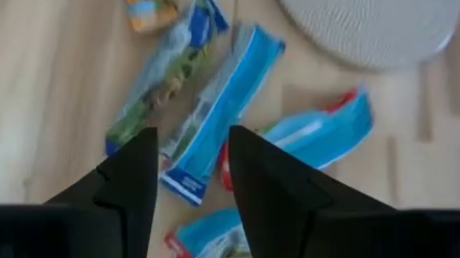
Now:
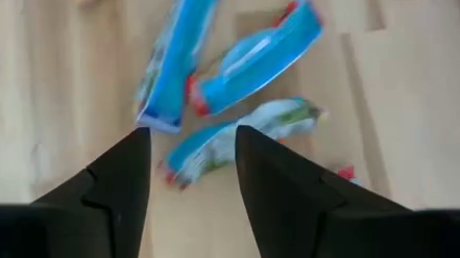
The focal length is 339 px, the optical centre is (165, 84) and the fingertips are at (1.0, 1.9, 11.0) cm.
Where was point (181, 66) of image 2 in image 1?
[223, 129]
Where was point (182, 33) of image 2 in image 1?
[232, 91]
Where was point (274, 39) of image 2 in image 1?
[327, 125]
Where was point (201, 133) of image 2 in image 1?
[226, 216]
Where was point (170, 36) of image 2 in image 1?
[221, 92]
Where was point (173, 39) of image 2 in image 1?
[223, 95]
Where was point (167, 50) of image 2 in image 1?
[213, 108]
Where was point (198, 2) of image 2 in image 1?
[254, 63]
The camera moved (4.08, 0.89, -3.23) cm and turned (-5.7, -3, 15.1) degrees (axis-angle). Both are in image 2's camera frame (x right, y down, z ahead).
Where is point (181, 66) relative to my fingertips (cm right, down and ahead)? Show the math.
Same point in image 1: (223, 129)
Lens distortion: small
With the camera's turn undone = (223, 129) rotated by (5.7, 3, -15.1) degrees = (246, 77)
Disparity in x = 246 − 181 = 65 px
Pixels from centre = 246 − 165 = 81 px
Depth = (focal length × move right − pixels from centre × move ahead) ÷ disparity = (339 × 4.08 − 81 × (-3.23)) ÷ 65 = (1383.12 − (-261.63)) ÷ 65 = 1644.75 ÷ 65 = 25.3 cm
Right of the camera = (x − centre x) × depth ÷ focal length = (181 − 165) × 25.3 ÷ 339 = 1.2 cm
Down from the camera = (y − centre y) × depth ÷ focal length = (66 − 84) × 25.3 ÷ 339 = -1.3 cm
Offset = (right, down, depth) − fingertips = (1.2, -1.3, 25.3) − (1.0, 1.9, 11.0) = (0.2, -3.2, 14.3) cm
Between the fingers? no
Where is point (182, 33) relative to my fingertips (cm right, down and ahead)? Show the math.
Same point in image 1: (232, 91)
Lens distortion: small
With the camera's turn undone = (232, 91) rotated by (5.7, 3, -15.1) degrees = (246, 37)
Disparity in x = 246 − 182 = 64 px
Pixels from centre = 246 − 165 = 81 px
Depth = (focal length × move right − pixels from centre × move ahead) ÷ disparity = (339 × 4.08 − 81 × (-3.23)) ÷ 64 = (1383.12 − (-261.63)) ÷ 64 = 1644.75 ÷ 64 = 25.7 cm
Right of the camera = (x − centre x) × depth ÷ focal length = (182 − 165) × 25.7 ÷ 339 = 1.3 cm
Down from the camera = (y − centre y) × depth ÷ focal length = (33 − 84) × 25.7 ÷ 339 = -3.9 cm
Offset = (right, down, depth) − fingertips = (1.3, -3.9, 25.7) − (1.0, 1.9, 11.0) = (0.3, -5.8, 14.7) cm
Between the fingers? no
